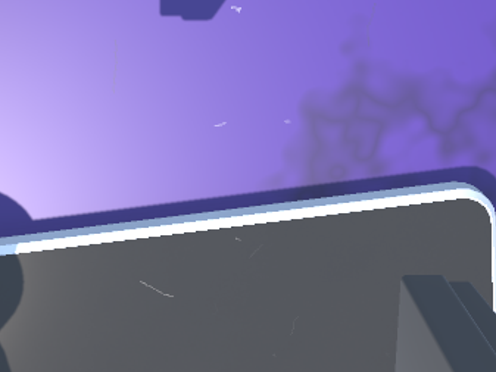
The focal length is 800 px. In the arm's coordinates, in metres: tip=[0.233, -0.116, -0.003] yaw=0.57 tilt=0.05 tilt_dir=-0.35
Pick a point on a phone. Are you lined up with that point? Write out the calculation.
Phone: at (221, 315)
Going straight down, the gripper lands at: (184, 167)
Offset right in the image ≈ 0.010 m
Offset up in the image ≈ -0.040 m
Image right, in the arm's axes = (cos(yaw), sin(yaw)) = (cos(0.57), sin(0.57)) = (0.842, 0.540)
Image up, in the arm's axes = (-sin(yaw), cos(yaw)) = (-0.540, 0.842)
Move = offset right * image right + offset up * image up = 0.010 * (0.842, 0.540) + (-0.040) * (-0.540, 0.842) = (0.030, -0.028) m
Target = tip + move = (0.233, -0.116) + (0.030, -0.028) = (0.263, -0.144) m
Distance to move = sqrt(0.030^2 + (-0.028)^2) = 0.041 m
Lined up (within 0.02 m)? 0.041 >= 0.02, so no
